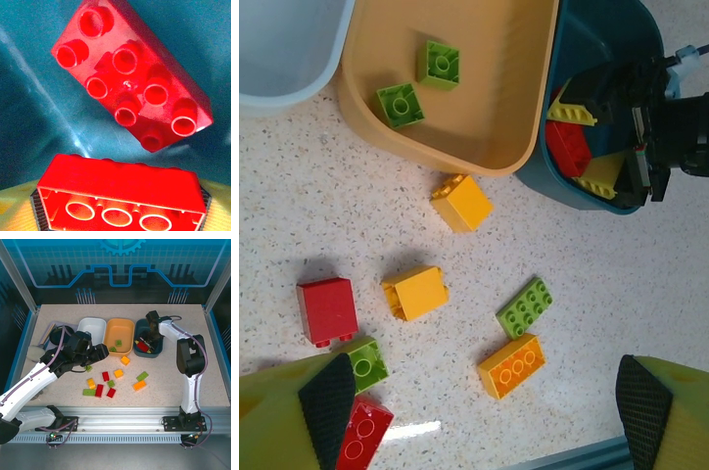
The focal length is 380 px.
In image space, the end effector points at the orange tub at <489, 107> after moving up.
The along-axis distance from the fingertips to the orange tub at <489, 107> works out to thirty-two centimetres.
